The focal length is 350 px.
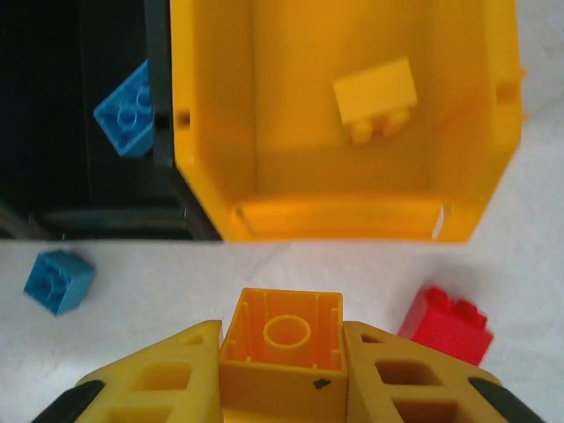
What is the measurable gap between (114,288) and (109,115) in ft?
0.390

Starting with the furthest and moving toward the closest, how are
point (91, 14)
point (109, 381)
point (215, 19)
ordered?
1. point (91, 14)
2. point (215, 19)
3. point (109, 381)

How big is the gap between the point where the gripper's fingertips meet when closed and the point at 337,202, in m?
0.079

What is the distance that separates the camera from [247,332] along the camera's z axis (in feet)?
0.294

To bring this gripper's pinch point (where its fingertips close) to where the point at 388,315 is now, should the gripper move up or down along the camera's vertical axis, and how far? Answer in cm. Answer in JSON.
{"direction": "down", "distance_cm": 2.4}

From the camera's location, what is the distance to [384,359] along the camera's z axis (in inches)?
2.77

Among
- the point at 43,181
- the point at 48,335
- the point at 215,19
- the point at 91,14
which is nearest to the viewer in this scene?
the point at 215,19

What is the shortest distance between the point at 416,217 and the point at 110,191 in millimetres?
194

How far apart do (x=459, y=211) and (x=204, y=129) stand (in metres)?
0.110

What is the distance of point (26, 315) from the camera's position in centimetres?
26.3

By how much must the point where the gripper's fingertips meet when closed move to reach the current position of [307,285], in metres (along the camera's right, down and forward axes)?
(0.016, 0.009, 0.117)

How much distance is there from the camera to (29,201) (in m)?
0.195

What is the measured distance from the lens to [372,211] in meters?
0.156

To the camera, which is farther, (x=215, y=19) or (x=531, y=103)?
(x=531, y=103)

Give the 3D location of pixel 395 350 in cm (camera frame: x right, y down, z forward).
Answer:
(2.5, 2.9, 7.3)

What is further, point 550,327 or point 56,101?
point 56,101

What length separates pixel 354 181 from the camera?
0.196 metres

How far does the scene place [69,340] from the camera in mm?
255

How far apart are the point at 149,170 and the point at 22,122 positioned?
0.072m

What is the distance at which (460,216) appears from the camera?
145mm

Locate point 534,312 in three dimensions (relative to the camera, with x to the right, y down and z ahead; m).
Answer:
(0.136, 0.053, 0.182)

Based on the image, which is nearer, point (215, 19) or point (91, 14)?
point (215, 19)

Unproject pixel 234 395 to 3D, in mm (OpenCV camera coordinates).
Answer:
(-8, 35, 66)

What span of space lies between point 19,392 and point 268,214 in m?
0.265

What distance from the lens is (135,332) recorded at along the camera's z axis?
0.241m

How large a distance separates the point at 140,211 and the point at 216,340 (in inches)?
4.80

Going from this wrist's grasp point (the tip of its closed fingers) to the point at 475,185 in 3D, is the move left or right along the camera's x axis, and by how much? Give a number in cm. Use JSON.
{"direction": "right", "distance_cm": 7.3}
